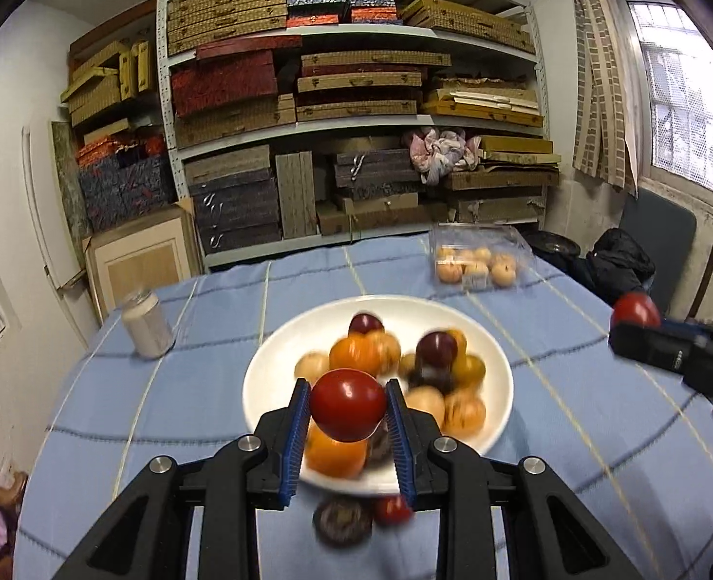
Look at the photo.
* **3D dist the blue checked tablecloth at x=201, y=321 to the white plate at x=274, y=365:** 21 cm
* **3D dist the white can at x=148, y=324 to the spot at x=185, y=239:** 96 cm
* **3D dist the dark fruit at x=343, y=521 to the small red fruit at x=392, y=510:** 3 cm
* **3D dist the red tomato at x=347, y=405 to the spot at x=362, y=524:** 13 cm
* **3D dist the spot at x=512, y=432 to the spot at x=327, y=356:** 19 cm
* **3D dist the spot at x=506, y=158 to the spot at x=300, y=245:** 110 cm
